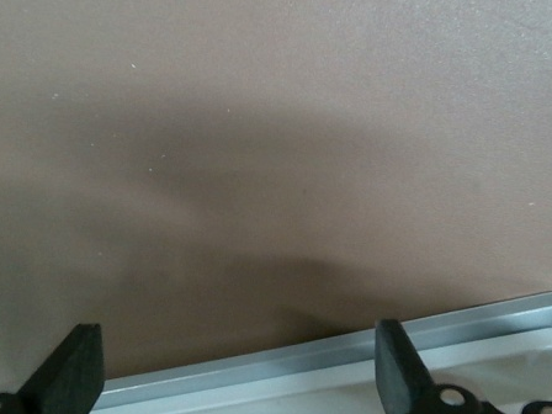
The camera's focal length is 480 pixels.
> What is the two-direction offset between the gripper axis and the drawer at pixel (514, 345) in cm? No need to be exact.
Translate 10 cm to the right and 1 cm down.
